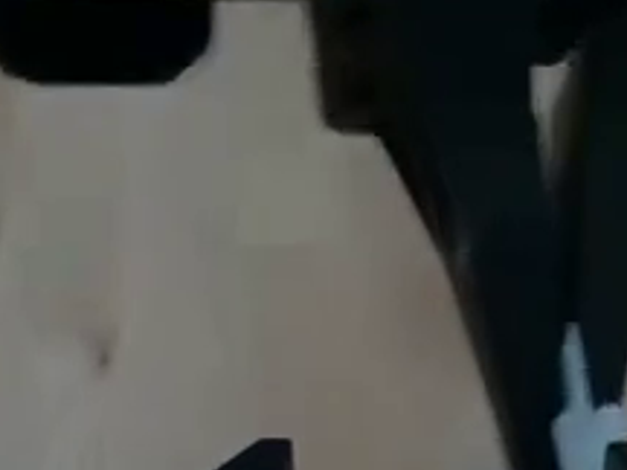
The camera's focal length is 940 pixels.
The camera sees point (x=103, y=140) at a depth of 37.4 centimetres.
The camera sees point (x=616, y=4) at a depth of 12.8 centimetres.
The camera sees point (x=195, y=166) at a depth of 37.4 centimetres.
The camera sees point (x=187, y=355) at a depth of 32.0 centimetres.
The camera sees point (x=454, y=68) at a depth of 13.0 centimetres.
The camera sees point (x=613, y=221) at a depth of 12.8 centimetres.
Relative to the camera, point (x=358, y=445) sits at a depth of 31.1 centimetres.
